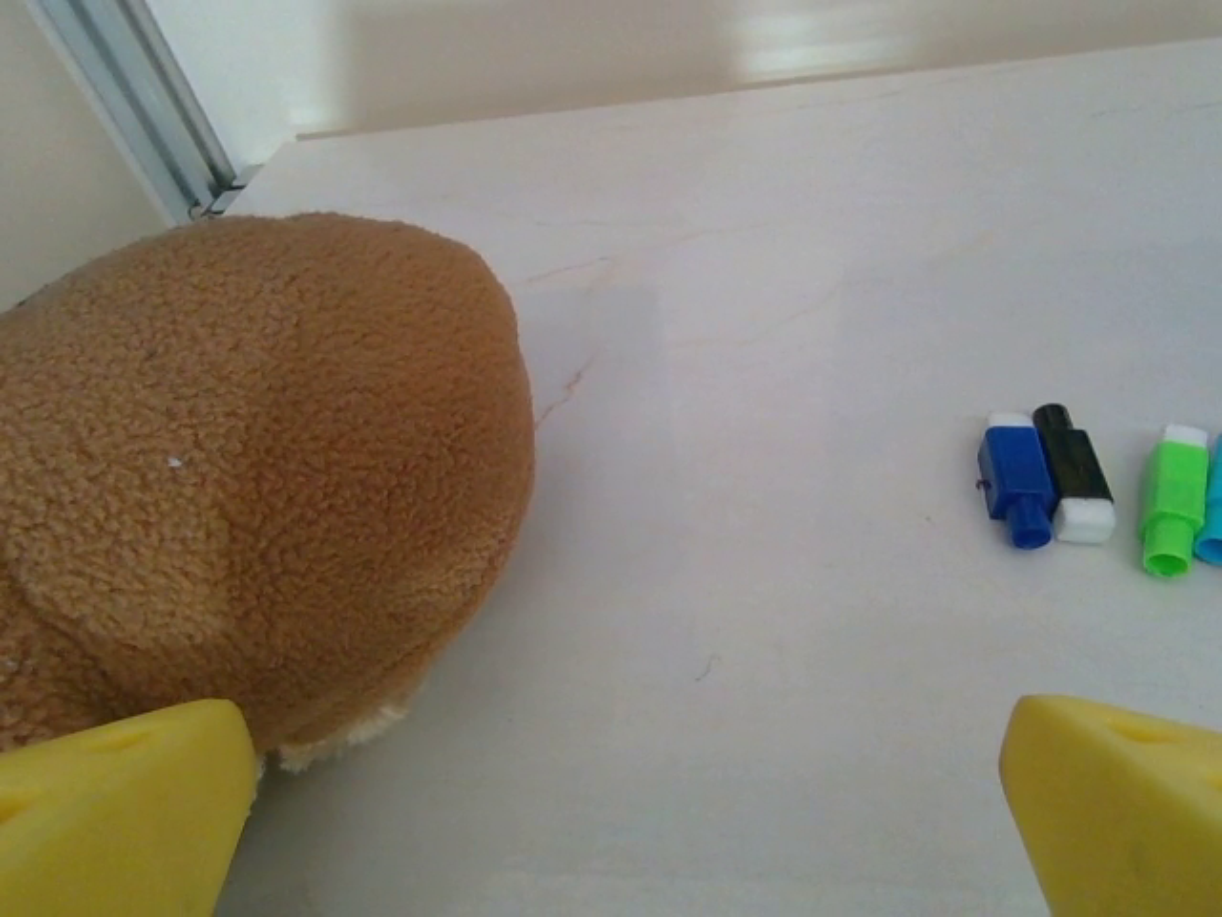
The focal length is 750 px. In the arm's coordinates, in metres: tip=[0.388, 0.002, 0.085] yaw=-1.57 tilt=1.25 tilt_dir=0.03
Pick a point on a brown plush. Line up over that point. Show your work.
Brown plush: at (270, 430)
Where the gripper would land: (668, 902)
Offset right in the picture ≈ -0.053 m
Offset up in the picture ≈ 0.045 m
Picture right, in the arm's axes = (cos(yaw), sin(yaw)) = (cos(-1.57), sin(-1.57)) = (0.001, -1.000)
Picture up, in the arm's axes = (-sin(yaw), cos(yaw)) = (1.000, 0.001)
Move = offset right × picture right + offset up × picture up = -0.053 × (0.001, -1.000) + 0.045 × (1.000, 0.001) = (0.045, 0.053) m
Target = tip + move = (0.388, 0.002) + (0.045, 0.053) = (0.433, 0.055) m
Distance to move = √(0.045² + 0.053²) = 0.070 m
Already lined up (within 0.02 m)? 0.070 ≥ 0.02, so no
